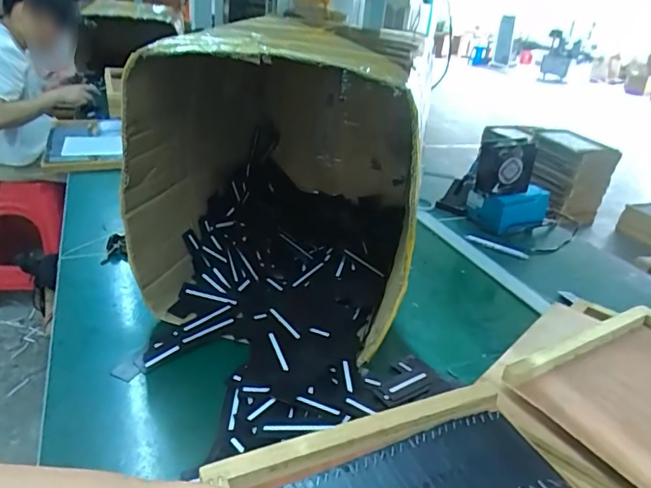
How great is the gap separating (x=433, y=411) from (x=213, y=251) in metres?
0.45

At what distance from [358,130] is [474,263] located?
39.3cm

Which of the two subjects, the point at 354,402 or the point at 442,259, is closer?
the point at 354,402

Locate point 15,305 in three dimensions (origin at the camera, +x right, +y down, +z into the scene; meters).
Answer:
(-1.074, 0.214, 1.704)

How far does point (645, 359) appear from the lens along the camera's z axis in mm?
609

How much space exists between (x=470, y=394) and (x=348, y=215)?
1.627 feet

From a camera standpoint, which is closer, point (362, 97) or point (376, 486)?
point (376, 486)

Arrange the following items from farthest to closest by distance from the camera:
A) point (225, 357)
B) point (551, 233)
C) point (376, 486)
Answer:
1. point (551, 233)
2. point (225, 357)
3. point (376, 486)

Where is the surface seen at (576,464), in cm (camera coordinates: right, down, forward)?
(25.8, 22.7, 50.4)

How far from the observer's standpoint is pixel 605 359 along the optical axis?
0.61 metres

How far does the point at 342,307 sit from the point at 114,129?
3.127 ft

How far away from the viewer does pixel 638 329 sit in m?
0.66

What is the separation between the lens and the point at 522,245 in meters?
1.05

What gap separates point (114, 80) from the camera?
1504 mm

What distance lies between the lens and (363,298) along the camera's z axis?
75.7cm

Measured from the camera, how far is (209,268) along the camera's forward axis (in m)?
0.78

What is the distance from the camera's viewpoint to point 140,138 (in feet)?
1.91

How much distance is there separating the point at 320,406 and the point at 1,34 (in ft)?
4.48

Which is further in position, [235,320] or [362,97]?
[362,97]

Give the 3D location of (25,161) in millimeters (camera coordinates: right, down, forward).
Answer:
(-875, -242, 1426)

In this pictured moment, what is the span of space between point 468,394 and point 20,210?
1.63 metres

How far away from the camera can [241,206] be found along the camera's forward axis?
870 mm

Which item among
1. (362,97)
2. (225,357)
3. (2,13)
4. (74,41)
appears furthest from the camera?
(74,41)
